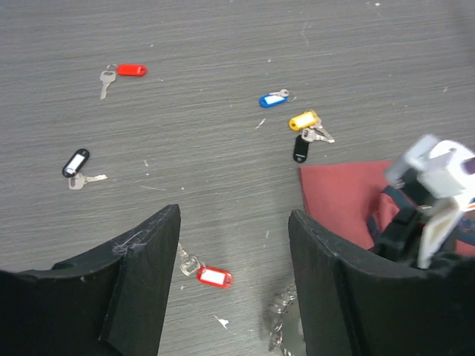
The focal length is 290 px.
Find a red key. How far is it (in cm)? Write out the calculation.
Location: (124, 70)
Edges: (116, 70), (147, 70)
Size in pixels = 147 - 116 = 31 px
Actual size ≈ 5.0 cm
Depth = focal length · actual size / size in pixels = 290 · 5.0 / 31 = 46.8 cm
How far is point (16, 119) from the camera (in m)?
0.436
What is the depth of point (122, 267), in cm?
7.5
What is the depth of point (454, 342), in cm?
4.1
